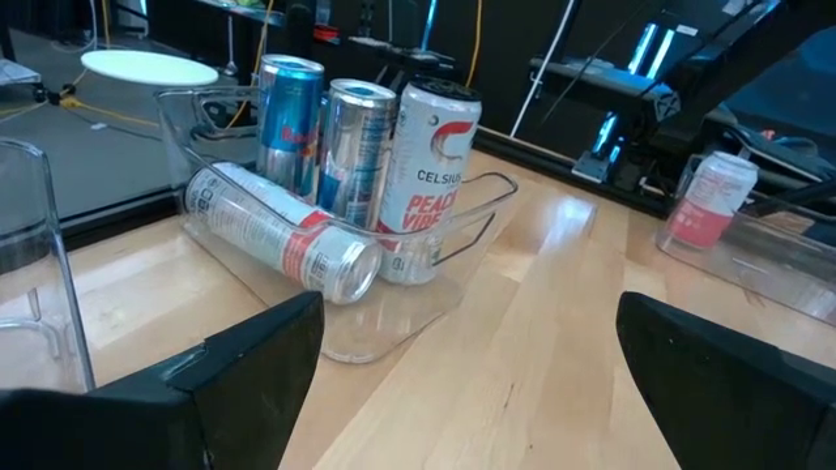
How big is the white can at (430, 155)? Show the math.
Physical size ≈ 16.2 cm
Edge pixels: (405, 283), (446, 81)
Size in the image = √((446 − 405)² + (283 − 81)²) = 206 px
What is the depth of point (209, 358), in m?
0.068
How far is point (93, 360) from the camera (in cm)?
24.1
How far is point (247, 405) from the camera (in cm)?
7.2
